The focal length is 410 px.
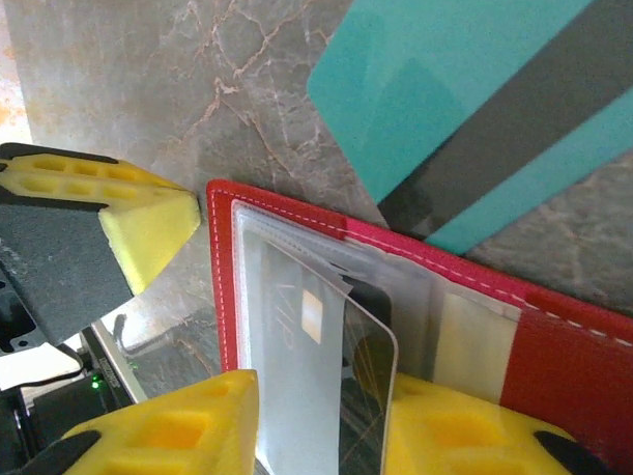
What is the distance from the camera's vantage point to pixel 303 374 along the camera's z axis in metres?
0.109

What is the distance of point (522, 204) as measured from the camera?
0.217 ft

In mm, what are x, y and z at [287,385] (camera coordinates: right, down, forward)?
(-8, 43, 118)

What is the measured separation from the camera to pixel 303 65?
3.85 inches

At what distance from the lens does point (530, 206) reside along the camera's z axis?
65mm

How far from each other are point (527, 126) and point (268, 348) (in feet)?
0.307

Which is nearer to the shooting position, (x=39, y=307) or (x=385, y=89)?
(x=385, y=89)

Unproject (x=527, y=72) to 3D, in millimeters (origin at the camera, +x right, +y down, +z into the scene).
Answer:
(32, -25, 61)

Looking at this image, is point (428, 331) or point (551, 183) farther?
point (428, 331)

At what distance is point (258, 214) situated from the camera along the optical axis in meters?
0.114

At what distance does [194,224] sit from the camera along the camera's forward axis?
0.518ft

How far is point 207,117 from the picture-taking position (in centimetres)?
13.9

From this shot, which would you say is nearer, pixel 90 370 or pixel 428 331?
pixel 428 331

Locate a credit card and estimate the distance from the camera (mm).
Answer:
(311, 343), 102 mm

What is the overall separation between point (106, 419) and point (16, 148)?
0.127 metres

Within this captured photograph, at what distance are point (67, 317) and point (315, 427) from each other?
94mm

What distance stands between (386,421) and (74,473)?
53 mm

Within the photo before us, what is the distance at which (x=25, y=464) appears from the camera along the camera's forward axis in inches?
12.74
